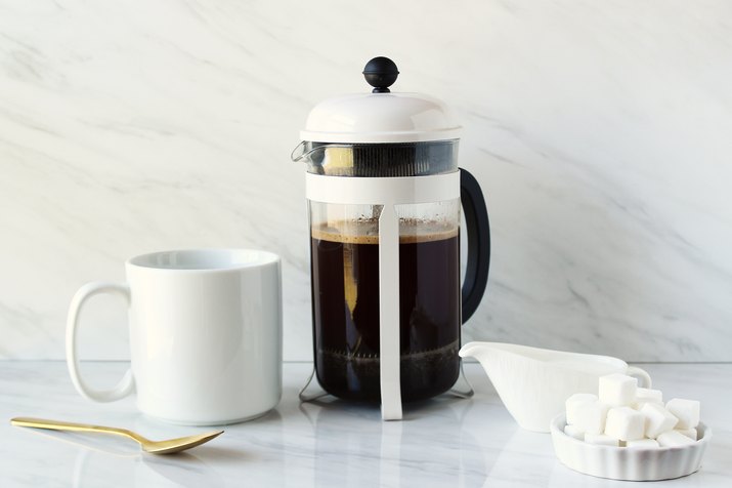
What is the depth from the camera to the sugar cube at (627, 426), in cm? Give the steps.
Edge pixels: (605, 424), (644, 424)
Physical size parallel to the image plane ≈ 2.2 cm
Size in the image = 644 − 605 = 39 px
Focal length ≈ 1610 px
Distance from the camera = focal length × physical size ÷ size in the image = 1610 × 2.2 ÷ 39 = 90.8 cm
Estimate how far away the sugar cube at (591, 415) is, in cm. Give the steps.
Edge pixels: (575, 417), (606, 417)
Physical size parallel to the image plane ≈ 1.8 cm
Size in the image = 606 − 575 = 31 px
Distance from the camera = focal length × physical size ÷ size in the image = 1610 × 1.8 ÷ 31 = 93.5 cm
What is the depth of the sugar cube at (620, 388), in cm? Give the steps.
Edge pixels: (598, 388), (637, 388)
Physical size parallel to the image plane ≈ 2.2 cm
Size in the image = 637 − 598 = 39 px
Distance from the camera = focal length × physical size ÷ size in the image = 1610 × 2.2 ÷ 39 = 90.8 cm
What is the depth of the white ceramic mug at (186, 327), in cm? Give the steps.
Edge pixels: (64, 336), (282, 336)
Physical size parallel to the image plane ≈ 13.3 cm
Size in the image = 282 − 64 = 218 px
Distance from the camera = focal length × physical size ÷ size in the image = 1610 × 13.3 ÷ 218 = 98.2 cm
